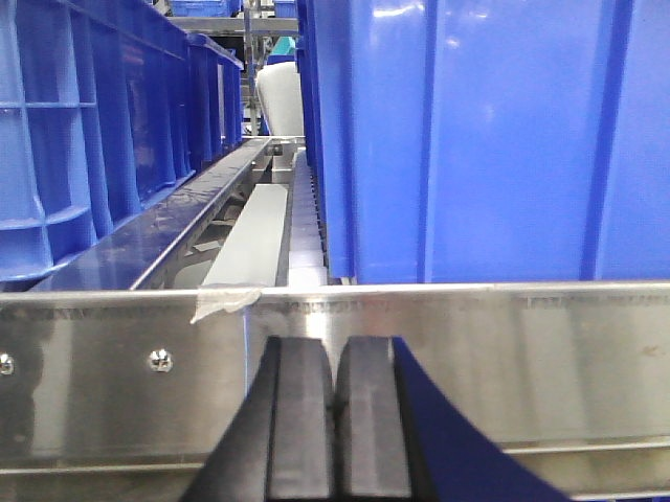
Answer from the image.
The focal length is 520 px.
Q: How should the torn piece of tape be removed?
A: Peel it slowly from one edge so it doesn't tear further.
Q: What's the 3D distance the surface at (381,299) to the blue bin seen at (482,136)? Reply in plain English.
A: I get 3.0 in.
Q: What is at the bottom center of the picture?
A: It is a pair of dark gripper fingers.
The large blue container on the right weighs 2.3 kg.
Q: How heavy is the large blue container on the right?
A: It weighs 2.3 kg.
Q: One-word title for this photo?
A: Bins
